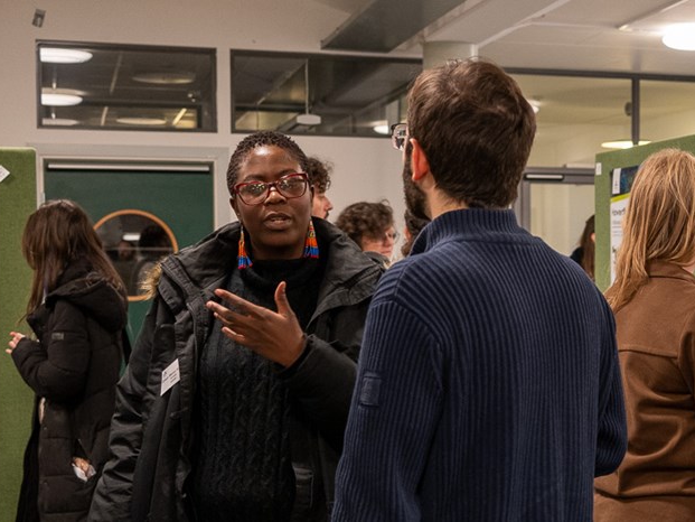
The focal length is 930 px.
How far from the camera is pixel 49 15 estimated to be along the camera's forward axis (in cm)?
603

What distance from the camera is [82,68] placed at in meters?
6.16

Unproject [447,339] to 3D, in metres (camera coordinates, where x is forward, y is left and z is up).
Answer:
(1.09, -0.12, -0.09)

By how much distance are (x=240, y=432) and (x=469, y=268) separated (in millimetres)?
841

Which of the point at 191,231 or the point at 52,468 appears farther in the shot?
the point at 191,231

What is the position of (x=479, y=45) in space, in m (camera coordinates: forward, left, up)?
(6.40, -0.91, 1.49)

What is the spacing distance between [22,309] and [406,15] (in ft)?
9.84

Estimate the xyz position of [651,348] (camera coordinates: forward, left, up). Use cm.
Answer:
(179, -59, -17)

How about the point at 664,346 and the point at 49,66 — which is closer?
the point at 664,346

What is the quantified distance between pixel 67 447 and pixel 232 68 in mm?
3751

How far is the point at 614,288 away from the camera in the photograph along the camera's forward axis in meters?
1.96

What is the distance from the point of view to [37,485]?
3.28m

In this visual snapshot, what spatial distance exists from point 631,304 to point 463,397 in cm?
92

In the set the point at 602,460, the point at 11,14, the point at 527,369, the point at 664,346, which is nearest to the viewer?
the point at 527,369

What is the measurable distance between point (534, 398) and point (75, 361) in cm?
227

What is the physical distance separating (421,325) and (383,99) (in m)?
5.91

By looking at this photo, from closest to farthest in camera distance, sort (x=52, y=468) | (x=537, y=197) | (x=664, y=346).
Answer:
(x=664, y=346)
(x=52, y=468)
(x=537, y=197)

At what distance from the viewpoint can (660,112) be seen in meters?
7.78

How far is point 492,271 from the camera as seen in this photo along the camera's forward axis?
1.13 metres

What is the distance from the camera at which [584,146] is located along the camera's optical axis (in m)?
7.62

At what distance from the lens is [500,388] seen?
110 cm

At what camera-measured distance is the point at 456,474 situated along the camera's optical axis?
43.6 inches

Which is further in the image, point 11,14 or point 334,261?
point 11,14
